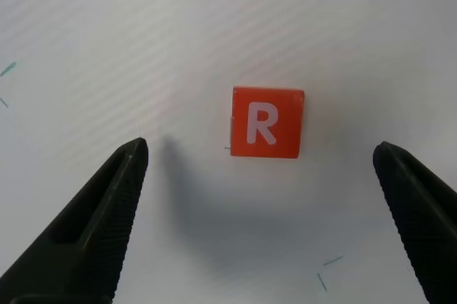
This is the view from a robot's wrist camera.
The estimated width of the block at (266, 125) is 29 millimeters.
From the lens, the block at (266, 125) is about 126 millimeters away.
